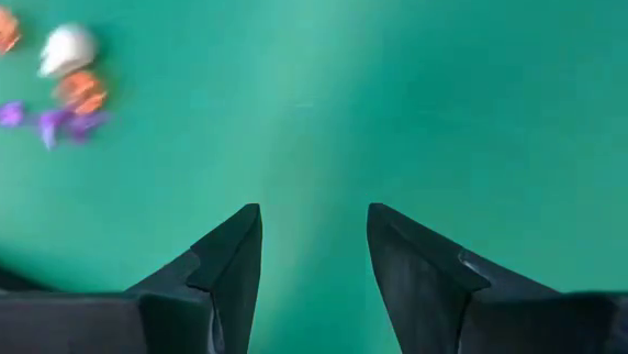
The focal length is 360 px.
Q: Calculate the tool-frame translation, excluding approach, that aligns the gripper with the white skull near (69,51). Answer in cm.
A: The alignment correction needed for the white skull near (69,51) in the end effector's frame is 10.9 centimeters left and 4.7 centimeters up.
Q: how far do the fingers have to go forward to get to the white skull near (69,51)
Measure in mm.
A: About 75 millimeters.
